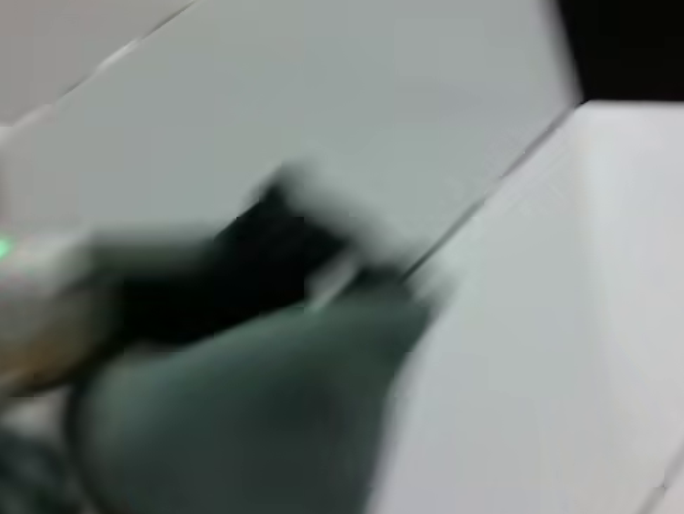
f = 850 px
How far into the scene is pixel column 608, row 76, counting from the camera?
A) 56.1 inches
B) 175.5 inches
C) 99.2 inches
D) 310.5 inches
C
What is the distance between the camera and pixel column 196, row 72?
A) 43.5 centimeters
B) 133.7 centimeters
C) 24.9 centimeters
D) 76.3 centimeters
D
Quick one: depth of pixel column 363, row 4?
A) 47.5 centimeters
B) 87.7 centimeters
B
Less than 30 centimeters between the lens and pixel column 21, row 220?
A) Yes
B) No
B
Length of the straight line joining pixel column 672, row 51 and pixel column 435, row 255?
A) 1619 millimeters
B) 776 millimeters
A
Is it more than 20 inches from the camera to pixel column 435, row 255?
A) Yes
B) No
A
